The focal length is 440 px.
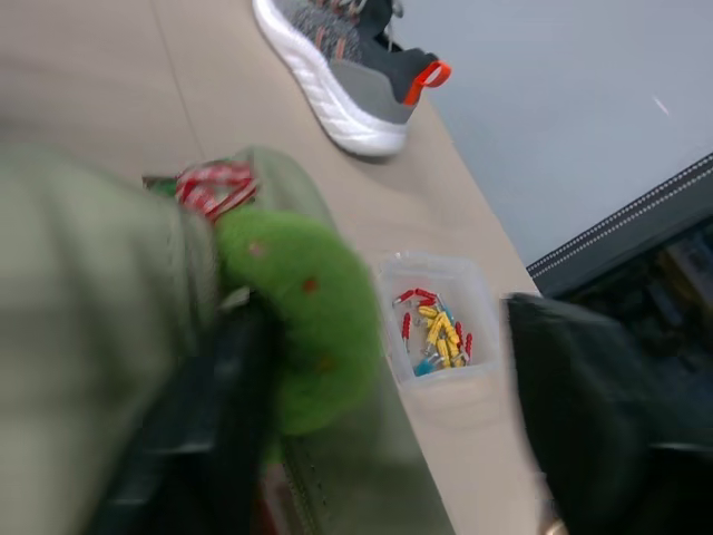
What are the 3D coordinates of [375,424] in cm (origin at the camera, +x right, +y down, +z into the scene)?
(0.6, 3.8, 10.8)

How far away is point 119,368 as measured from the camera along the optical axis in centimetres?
8.2

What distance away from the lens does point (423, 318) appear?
14.40 inches

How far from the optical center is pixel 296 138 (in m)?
0.404

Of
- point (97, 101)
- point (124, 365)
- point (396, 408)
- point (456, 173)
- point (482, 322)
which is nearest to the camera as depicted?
point (124, 365)

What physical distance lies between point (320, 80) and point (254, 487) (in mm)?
416

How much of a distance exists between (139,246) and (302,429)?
52 mm

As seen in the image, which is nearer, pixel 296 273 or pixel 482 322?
pixel 296 273

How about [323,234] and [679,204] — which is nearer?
[323,234]

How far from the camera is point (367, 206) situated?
0.414 m

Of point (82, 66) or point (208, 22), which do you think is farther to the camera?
point (208, 22)

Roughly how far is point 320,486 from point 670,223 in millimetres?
691

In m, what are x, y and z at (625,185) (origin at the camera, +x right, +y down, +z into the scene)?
(0.405, -0.122, 0.642)

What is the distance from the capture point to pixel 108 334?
8.3cm

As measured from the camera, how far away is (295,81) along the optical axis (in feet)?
1.489

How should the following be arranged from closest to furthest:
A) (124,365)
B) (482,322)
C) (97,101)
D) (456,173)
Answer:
(124,365)
(97,101)
(482,322)
(456,173)

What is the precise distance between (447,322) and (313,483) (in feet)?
0.917

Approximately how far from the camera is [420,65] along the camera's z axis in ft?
1.310

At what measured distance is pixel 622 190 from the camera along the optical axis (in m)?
0.645

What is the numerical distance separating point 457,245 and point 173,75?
12.33 inches

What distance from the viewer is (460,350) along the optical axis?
1.192ft

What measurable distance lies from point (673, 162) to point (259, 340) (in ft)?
2.325

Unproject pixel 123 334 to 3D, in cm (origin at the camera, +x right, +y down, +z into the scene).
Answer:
(-4.4, 1.3, 8.5)
